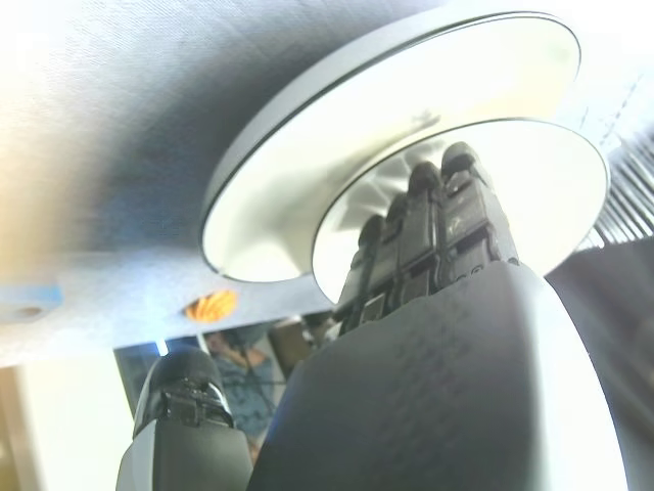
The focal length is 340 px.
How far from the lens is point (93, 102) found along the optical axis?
95 millimetres

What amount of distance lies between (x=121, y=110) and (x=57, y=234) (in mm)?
68

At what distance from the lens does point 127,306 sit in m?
0.224

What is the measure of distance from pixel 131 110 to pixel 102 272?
0.351 feet

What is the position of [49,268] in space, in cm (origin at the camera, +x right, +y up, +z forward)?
(-13.6, -0.3, 14.9)

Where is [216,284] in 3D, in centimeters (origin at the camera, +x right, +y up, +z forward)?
(-10.5, -1.9, 26.3)

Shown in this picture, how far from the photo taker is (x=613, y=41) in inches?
7.81

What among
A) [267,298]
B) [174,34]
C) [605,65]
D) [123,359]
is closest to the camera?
[174,34]

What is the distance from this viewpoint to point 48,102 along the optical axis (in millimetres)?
89

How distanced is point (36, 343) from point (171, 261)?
0.107 m

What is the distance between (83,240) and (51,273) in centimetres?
2.8

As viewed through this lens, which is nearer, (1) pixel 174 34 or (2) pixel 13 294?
(1) pixel 174 34

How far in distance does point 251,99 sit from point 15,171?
0.077 meters

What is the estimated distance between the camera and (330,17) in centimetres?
10.6

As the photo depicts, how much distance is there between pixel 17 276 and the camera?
5.66 inches

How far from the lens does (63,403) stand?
1.443 feet

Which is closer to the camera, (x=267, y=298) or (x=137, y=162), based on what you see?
(x=137, y=162)

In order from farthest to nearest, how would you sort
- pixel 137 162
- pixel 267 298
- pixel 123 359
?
pixel 123 359
pixel 267 298
pixel 137 162

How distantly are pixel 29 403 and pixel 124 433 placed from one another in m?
0.126

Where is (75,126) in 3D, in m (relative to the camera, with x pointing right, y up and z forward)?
(-0.081, 0.040, 0.098)

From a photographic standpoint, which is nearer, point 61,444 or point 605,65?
point 605,65

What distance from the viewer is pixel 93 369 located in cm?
46.7

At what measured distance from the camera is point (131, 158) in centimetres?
11.9
